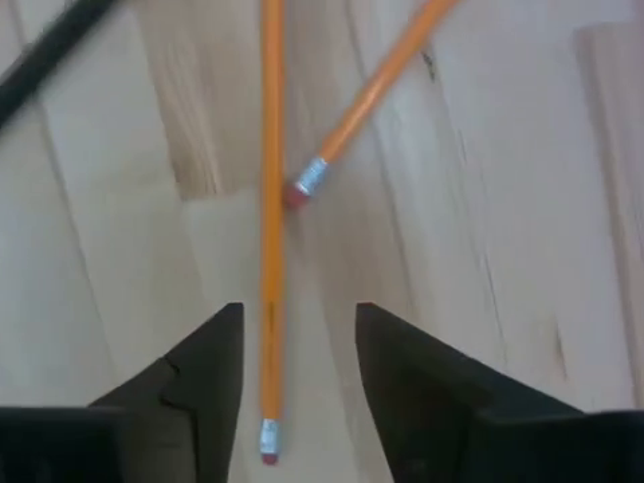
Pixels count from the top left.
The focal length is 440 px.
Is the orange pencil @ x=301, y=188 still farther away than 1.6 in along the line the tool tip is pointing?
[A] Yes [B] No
A
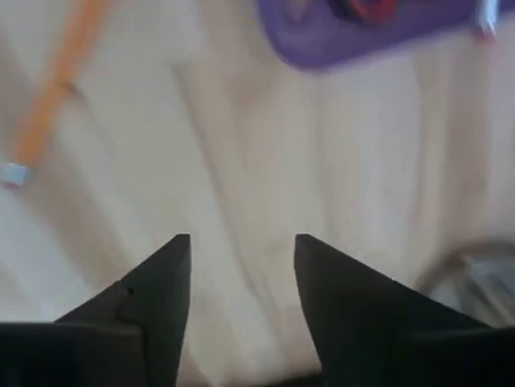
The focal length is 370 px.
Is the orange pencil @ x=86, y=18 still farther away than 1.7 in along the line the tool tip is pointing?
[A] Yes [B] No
A
